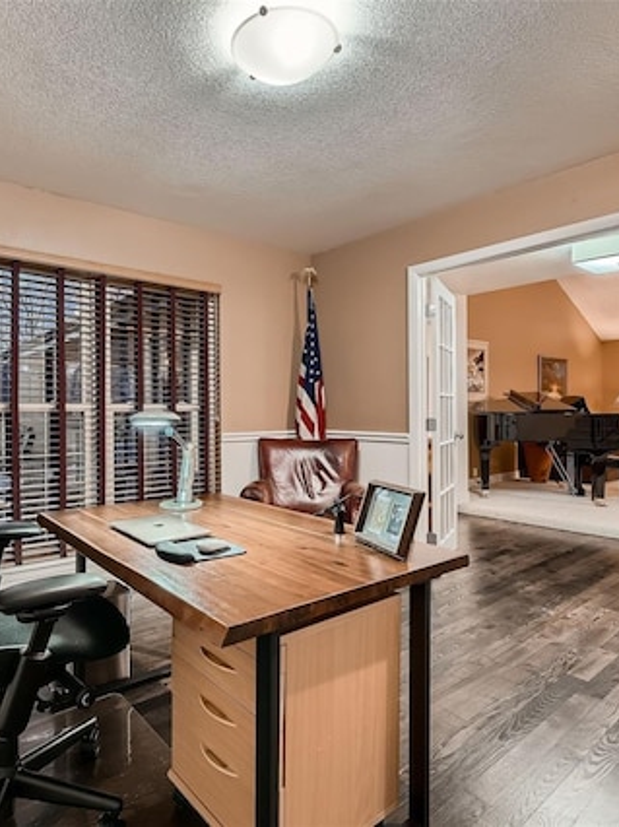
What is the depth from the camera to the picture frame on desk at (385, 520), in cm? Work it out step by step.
Opposite edges: (397, 485), (378, 552)
Real span across the line of sight ≈ 20.7 cm
Span in the image = √((397 - 378)² + (552 - 485)²) = 70 px
Focal length ≈ 540 px
Distance from the camera = focal length × real span / span in the image = 540 × 20.7 / 70 = 159.7 cm
